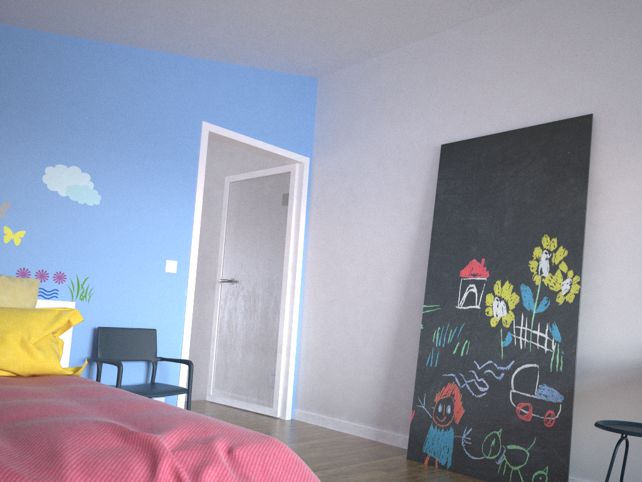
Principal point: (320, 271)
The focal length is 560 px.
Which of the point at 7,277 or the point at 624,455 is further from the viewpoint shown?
the point at 7,277

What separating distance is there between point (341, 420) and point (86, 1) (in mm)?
3079

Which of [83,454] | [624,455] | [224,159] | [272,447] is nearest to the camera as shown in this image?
[83,454]

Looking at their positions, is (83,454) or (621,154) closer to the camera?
(83,454)

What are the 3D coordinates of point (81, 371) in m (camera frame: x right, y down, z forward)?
(-1.14, 0.47, 2.64)

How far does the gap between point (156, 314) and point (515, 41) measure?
2841mm

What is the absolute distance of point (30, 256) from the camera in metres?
3.10

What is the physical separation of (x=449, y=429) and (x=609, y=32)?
7.75ft

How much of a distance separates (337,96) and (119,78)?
5.72ft

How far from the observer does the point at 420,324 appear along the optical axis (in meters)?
3.68

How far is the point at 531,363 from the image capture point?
295 cm

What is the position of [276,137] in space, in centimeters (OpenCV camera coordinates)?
(-35, -105, 436)

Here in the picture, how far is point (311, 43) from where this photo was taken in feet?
12.5

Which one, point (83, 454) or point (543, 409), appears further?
point (543, 409)

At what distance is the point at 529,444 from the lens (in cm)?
287

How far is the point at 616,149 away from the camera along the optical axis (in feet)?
9.59

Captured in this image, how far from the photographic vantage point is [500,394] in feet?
9.96

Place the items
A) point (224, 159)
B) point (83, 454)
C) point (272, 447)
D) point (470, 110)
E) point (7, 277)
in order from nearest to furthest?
point (83, 454) < point (272, 447) < point (7, 277) < point (470, 110) < point (224, 159)

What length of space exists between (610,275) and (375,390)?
5.63ft

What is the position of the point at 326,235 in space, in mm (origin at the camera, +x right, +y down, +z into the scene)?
(42, -290, 4412)

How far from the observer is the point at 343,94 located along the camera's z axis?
445 centimetres

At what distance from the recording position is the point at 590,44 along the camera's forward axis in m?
3.08

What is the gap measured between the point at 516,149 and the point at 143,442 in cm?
271
